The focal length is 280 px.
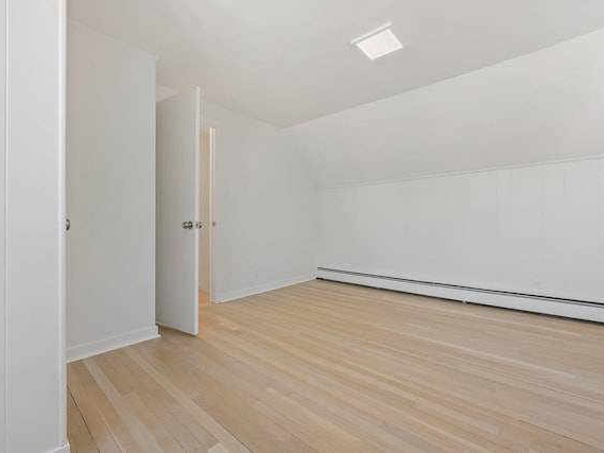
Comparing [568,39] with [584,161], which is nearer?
[568,39]

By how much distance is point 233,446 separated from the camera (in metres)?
1.20

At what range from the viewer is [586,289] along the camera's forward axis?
8.89 ft

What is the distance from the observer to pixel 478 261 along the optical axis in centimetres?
334

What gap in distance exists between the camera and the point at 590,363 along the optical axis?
187cm

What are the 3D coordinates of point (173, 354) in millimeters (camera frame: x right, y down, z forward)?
(-934, 938, 2061)

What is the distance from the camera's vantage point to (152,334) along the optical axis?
92.9 inches

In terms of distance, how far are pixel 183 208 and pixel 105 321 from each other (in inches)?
40.5

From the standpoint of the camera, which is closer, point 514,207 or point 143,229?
point 143,229

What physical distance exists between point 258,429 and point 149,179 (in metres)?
2.00

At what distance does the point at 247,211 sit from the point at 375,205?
193 centimetres

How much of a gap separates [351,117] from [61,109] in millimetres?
3056

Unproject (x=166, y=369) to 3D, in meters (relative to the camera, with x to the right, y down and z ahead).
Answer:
(-0.89, 0.94, 1.85)

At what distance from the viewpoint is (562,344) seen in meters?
2.17

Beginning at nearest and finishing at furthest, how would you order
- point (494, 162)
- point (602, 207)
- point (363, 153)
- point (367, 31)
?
point (367, 31) < point (602, 207) < point (494, 162) < point (363, 153)

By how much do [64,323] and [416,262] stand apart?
370 centimetres

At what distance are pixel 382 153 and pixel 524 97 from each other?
1606mm

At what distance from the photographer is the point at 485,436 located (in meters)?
1.23

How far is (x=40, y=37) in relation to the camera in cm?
110

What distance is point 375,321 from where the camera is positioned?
2732mm

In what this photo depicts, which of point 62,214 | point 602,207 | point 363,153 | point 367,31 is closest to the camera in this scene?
point 62,214

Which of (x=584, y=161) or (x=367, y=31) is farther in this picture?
(x=584, y=161)

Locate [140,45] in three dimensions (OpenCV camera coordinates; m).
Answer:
(-1.27, -1.43, 2.23)
